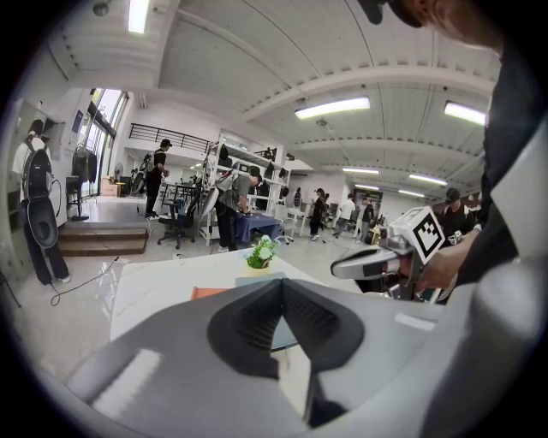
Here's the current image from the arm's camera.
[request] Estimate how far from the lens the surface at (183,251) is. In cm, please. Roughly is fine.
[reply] It's about 175 centimeters away.
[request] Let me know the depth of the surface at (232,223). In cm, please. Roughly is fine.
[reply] About 187 centimeters from the camera.
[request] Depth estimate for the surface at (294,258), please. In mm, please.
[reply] Looks like 2409 millimeters.
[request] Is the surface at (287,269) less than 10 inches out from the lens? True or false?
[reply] false
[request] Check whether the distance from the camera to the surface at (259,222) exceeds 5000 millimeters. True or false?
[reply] false
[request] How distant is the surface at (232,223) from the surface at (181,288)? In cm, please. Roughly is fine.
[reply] The distance is about 158 centimeters.
